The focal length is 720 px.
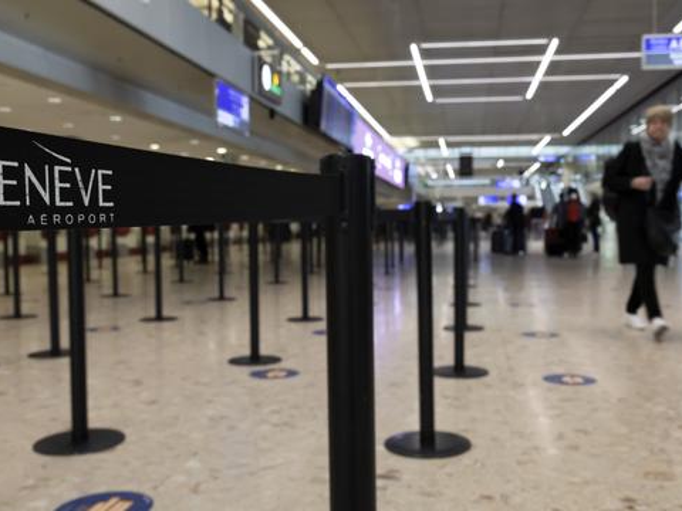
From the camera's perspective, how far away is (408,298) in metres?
7.25

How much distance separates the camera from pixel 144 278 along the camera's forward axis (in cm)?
1074

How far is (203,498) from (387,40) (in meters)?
12.1

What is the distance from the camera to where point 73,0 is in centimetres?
708

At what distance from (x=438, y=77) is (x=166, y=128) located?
6.17m

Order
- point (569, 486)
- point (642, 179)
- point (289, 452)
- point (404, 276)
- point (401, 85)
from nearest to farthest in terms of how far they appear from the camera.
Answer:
point (569, 486) < point (289, 452) < point (642, 179) < point (404, 276) < point (401, 85)

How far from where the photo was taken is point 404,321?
555cm

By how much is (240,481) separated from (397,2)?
9.93 metres

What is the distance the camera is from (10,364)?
406 centimetres

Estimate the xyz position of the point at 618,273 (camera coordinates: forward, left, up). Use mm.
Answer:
(10430, -4106, -263)

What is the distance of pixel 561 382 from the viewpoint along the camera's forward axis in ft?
11.0

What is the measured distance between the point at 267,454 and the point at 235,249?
22.0m

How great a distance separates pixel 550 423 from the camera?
2.67m

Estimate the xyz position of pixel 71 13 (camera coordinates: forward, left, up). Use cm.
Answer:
(760, 277, 250)

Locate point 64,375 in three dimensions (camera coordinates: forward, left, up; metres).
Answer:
(3.72, 1.39, -0.61)

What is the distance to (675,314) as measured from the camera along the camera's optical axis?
565 cm

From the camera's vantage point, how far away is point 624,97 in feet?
64.7

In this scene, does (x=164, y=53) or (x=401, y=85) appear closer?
(x=164, y=53)

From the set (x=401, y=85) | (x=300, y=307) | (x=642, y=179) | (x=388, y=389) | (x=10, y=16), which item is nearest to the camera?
(x=388, y=389)

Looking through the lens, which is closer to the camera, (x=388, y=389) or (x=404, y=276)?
(x=388, y=389)

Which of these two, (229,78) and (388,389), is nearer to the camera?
(388,389)

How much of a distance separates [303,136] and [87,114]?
5945mm

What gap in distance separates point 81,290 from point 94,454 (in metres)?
0.57
